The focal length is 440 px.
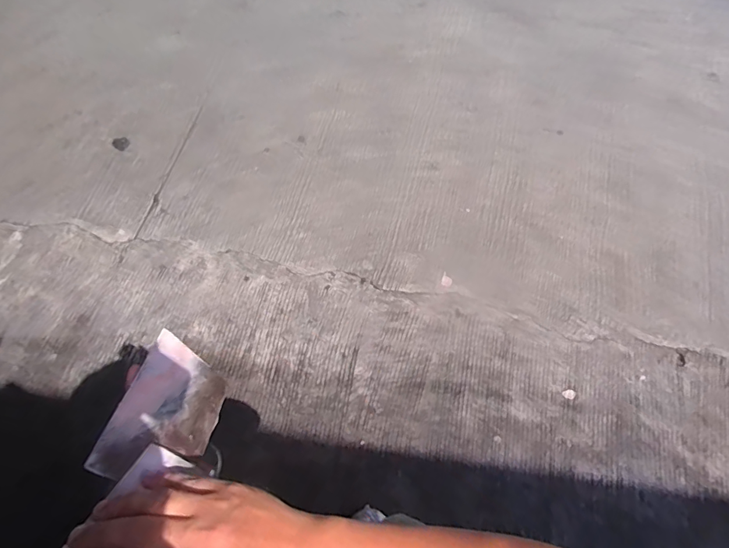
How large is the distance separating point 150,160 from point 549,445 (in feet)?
6.38

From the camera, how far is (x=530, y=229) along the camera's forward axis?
1.80 meters

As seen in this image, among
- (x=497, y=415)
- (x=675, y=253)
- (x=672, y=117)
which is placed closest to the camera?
(x=497, y=415)

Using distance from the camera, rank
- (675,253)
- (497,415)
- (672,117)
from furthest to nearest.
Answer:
(672,117) → (675,253) → (497,415)

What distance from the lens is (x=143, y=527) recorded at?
0.977 ft

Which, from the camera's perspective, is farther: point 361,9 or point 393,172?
point 361,9

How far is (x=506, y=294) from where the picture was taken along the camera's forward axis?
5.601ft

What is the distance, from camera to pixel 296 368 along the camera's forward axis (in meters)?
1.58

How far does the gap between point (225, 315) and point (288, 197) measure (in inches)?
21.99

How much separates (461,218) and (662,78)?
50.71 inches

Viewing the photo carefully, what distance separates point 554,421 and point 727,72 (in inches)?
75.84

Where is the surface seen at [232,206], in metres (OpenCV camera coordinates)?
(-0.553, -0.282, 1.857)

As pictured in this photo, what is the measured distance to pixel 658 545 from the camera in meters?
1.36

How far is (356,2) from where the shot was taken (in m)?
2.21

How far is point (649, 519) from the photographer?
1402 mm

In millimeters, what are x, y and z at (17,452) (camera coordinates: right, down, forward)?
(-1458, 749, 1859)

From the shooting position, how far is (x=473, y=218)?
1821 millimetres

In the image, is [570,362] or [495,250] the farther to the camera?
[495,250]

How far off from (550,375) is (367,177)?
1050 mm

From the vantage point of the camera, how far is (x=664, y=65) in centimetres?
214.4

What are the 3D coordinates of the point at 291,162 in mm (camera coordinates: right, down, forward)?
(-320, -488, 1939)

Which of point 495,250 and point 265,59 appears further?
point 265,59

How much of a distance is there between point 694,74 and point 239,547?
2.72 metres
